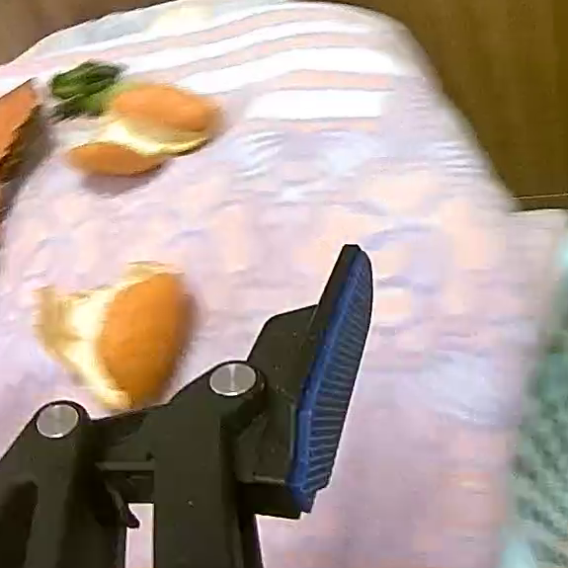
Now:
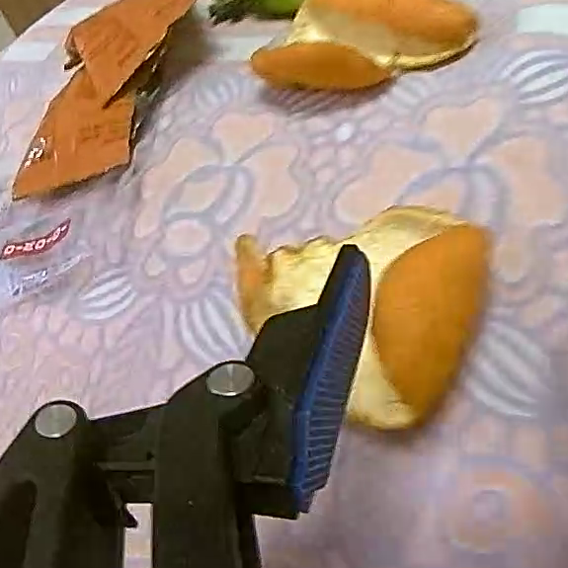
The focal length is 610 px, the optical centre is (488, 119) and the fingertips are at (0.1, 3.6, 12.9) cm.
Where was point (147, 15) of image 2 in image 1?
[3, 120]
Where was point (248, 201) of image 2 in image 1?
[70, 262]
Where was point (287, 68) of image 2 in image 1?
[94, 160]
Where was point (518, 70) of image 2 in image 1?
[240, 150]
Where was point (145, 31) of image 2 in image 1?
[2, 133]
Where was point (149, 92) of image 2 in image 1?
[11, 181]
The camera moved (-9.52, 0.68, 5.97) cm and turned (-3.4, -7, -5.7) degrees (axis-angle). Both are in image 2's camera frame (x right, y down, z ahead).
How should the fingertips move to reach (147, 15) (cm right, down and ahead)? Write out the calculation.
Same point in image 1: (3, 120)
Lens distortion: too large to triangulate
Estimated depth ~ 26.8 cm
Right of the camera ~ -17.1 cm
Down from the camera ~ -5.2 cm
From the fingertips = (right, down, depth) - fingertips = (-17.1, -5.2, 26.8) - (0.1, 3.6, 12.9) = (-17.2, -8.8, 13.9) cm
Is that point where the fingertips would close? no
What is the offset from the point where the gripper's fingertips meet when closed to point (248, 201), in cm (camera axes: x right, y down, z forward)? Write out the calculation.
Same point in image 1: (70, 262)
Lens distortion: too large to triangulate
Estimated depth ~ 21.8 cm
Right of the camera ~ -9.1 cm
Down from the camera ~ 3.1 cm
From the fingertips = (right, down, depth) - fingertips = (-9.1, 3.1, 21.8) - (0.1, 3.6, 12.9) = (-9.2, -0.5, 8.9) cm
Is that point where the fingertips would close? no
